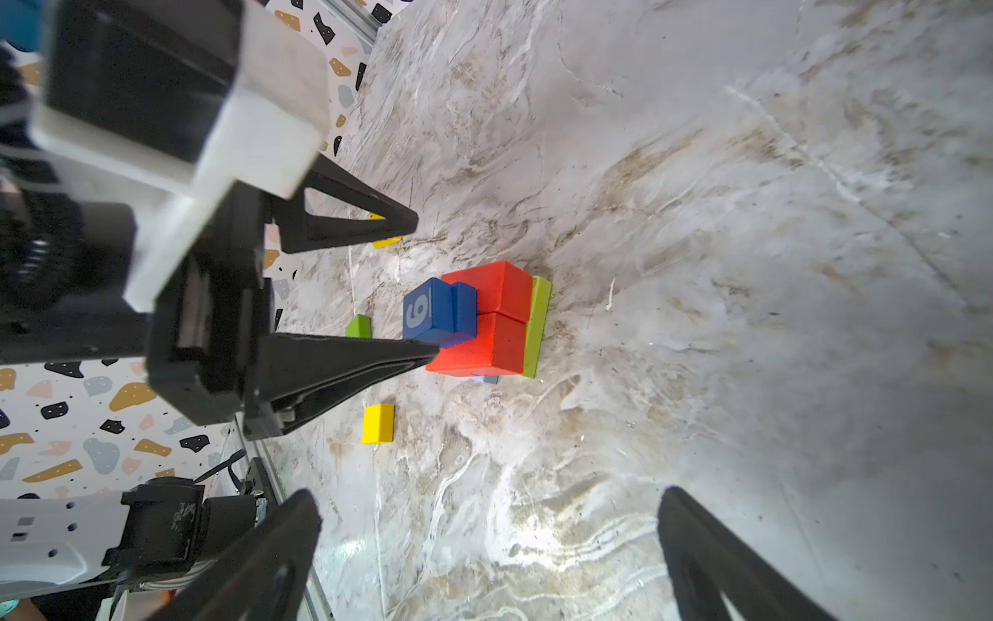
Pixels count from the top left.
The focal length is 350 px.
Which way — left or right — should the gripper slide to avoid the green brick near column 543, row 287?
Left

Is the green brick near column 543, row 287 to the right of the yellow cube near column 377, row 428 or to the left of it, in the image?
Right

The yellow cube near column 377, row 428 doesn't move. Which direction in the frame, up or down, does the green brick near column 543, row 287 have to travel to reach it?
Down

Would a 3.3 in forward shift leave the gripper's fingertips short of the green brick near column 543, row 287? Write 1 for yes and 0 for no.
1

